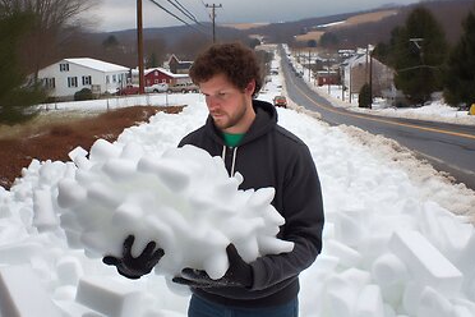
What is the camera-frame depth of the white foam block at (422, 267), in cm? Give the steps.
Opposite edges: (393, 233), (457, 294)
Physical size across the view ≈ 38.8 cm
Apparent size = sqrt((457 - 393)^2 + (294 - 233)^2) = 88 px
Focal length ≈ 540 px
Depth = focal length * physical size / apparent size = 540 * 38.8 / 88 = 238.1 cm
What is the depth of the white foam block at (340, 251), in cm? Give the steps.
Opposite edges: (325, 243), (359, 261)
Physical size across the view ≈ 19.9 cm
Apparent size = sqrt((359 - 325)^2 + (261 - 243)^2) = 38 px
Depth = focal length * physical size / apparent size = 540 * 19.9 / 38 = 282.8 cm
